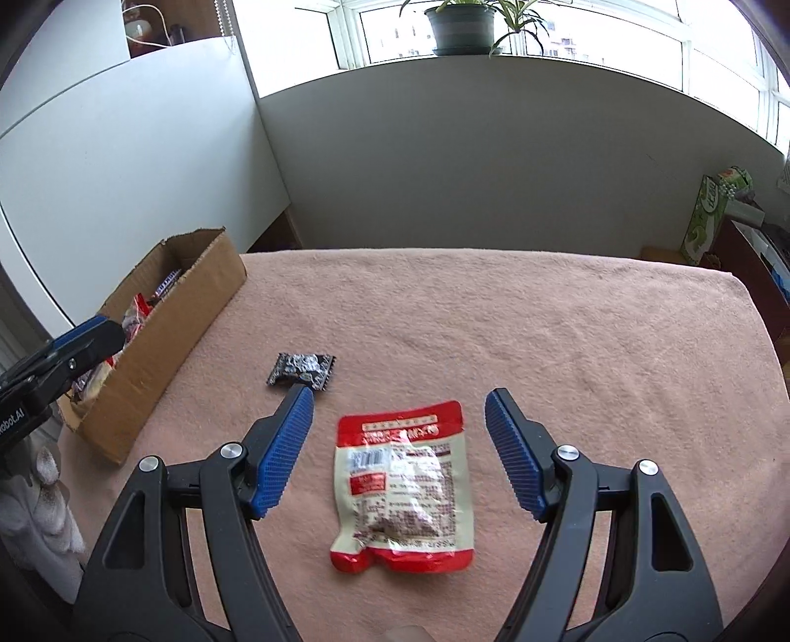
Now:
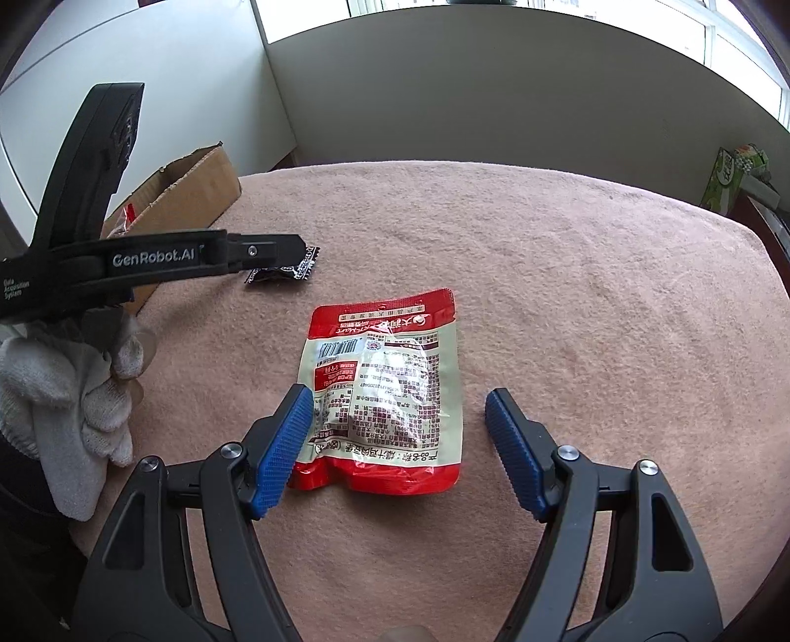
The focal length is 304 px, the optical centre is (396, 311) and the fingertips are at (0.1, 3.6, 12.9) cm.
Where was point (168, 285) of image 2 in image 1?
[186, 375]
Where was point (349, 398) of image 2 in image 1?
[384, 505]
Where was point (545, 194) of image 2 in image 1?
[539, 284]
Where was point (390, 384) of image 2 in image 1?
[415, 490]
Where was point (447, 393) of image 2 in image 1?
[460, 494]
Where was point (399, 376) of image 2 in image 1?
[421, 482]
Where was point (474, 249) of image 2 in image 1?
[477, 354]
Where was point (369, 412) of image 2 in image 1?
[400, 515]
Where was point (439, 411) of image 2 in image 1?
[454, 508]
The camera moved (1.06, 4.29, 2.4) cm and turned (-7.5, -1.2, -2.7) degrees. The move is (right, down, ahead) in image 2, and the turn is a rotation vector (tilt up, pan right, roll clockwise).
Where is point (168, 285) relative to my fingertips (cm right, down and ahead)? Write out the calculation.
Match in image 1: (186, 375)
Lens distortion: too large to triangulate
Estimated depth ≈ 21.0 cm
Right of the camera ≈ -19.9 cm
Down from the camera ≈ -2.3 cm
From the fingertips = (right, down, depth) − fingertips = (-19.9, -2.3, 21.0) − (0.1, 3.6, 12.9) = (-20.0, -5.9, 8.1) cm
Between the fingers? no
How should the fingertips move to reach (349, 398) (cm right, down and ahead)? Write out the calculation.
Match in image 1: (384, 505)
Lens distortion: too large to triangulate
Estimated depth ≈ 11.4 cm
Right of the camera = (x − centre x) × depth / focal length = (349 − 396) × 11.4 / 304 = -1.8 cm
Down from the camera = (y − centre y) × depth / focal length = (398 − 311) × 11.4 / 304 = 3.3 cm
From the fingertips = (right, down, depth) − fingertips = (-1.8, 3.3, 11.4) − (0.1, 3.6, 12.9) = (-1.9, -0.3, -1.5) cm
Between the fingers? yes
